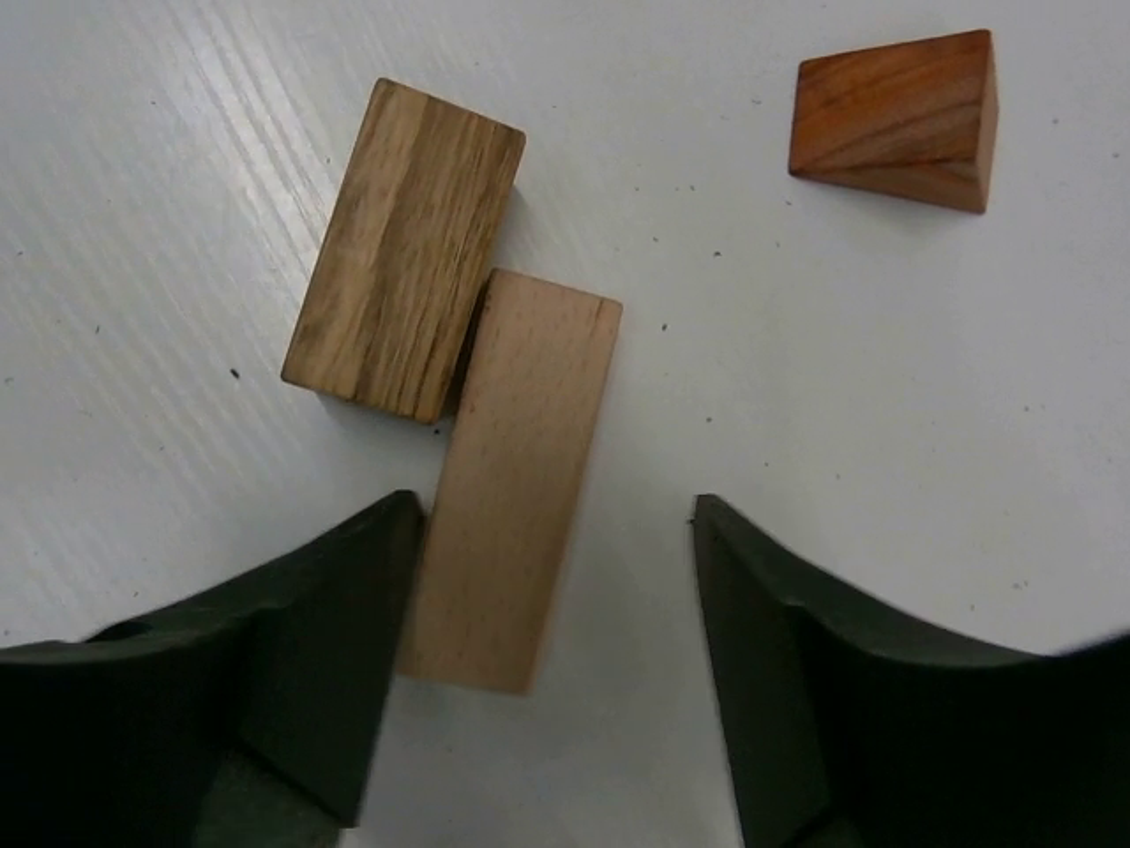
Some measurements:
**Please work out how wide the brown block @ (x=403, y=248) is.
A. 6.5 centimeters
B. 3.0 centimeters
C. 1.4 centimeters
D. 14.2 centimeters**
B.

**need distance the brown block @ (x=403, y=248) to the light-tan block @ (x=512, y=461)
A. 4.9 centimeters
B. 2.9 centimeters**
A.

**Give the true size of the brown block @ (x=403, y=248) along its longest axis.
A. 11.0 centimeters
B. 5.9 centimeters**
B.

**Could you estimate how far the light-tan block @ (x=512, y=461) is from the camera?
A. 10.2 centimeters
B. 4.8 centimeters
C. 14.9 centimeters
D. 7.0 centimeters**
C.

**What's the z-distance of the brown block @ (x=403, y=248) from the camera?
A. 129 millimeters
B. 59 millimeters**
A.

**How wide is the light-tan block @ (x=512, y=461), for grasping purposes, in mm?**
30 millimeters.

